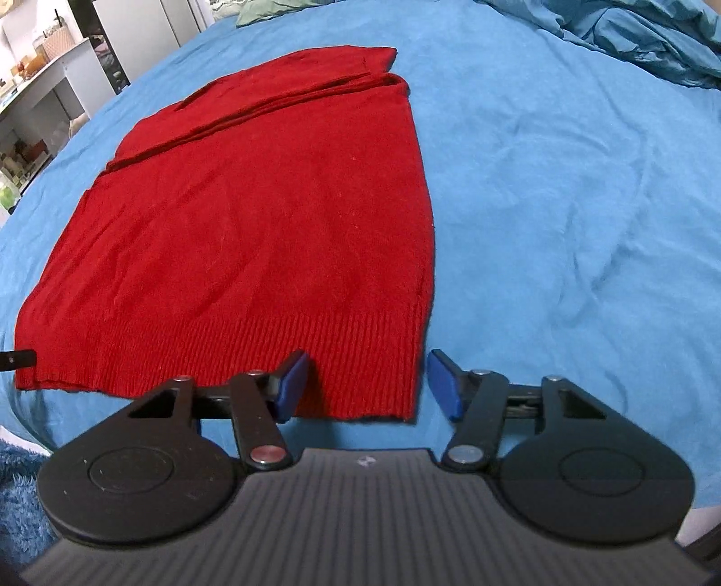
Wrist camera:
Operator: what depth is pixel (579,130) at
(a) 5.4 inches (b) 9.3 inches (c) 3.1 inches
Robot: (b)
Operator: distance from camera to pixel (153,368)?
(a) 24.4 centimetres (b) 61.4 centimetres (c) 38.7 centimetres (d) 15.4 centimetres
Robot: (d)
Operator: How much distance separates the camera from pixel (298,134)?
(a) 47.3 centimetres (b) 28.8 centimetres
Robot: (b)
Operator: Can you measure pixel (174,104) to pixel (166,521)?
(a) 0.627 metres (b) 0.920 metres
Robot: (a)
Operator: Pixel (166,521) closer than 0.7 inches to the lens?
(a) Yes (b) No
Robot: (b)
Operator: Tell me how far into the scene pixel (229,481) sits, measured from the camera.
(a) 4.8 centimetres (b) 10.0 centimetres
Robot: (a)
